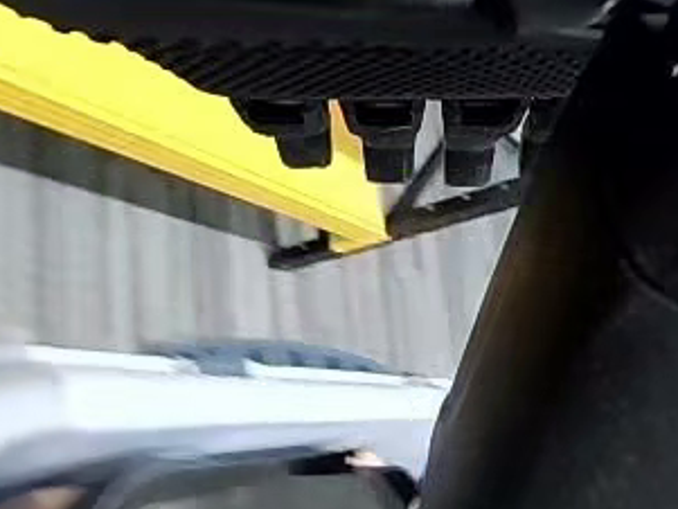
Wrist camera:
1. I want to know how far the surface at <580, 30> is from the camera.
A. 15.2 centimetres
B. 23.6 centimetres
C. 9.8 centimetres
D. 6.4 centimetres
D. 6.4 centimetres
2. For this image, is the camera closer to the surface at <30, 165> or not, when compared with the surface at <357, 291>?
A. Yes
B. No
A. Yes
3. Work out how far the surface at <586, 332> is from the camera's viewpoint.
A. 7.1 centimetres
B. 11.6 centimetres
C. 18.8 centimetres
A. 7.1 centimetres
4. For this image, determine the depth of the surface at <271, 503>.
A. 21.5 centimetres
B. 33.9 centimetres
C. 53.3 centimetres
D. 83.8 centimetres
B. 33.9 centimetres
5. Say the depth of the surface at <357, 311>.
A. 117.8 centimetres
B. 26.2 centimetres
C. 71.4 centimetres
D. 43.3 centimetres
A. 117.8 centimetres
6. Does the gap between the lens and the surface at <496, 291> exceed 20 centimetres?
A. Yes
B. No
B. No
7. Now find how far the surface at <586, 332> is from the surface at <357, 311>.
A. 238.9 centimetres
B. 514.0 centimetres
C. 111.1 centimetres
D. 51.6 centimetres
C. 111.1 centimetres
